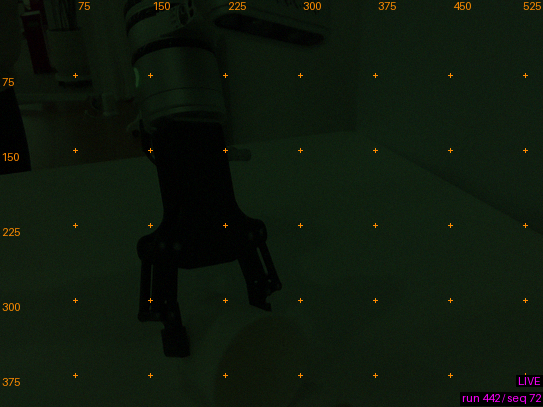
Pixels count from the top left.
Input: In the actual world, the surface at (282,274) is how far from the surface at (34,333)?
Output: 0.209 m
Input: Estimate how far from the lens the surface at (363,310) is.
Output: 0.426 m
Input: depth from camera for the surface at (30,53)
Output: 3.524 m
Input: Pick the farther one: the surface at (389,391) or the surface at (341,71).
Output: The surface at (341,71)
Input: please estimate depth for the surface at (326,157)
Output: 0.758 m
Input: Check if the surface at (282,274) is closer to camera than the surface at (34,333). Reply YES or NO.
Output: NO
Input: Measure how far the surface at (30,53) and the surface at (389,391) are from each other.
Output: 3.804 m
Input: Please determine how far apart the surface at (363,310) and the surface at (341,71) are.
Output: 0.720 m
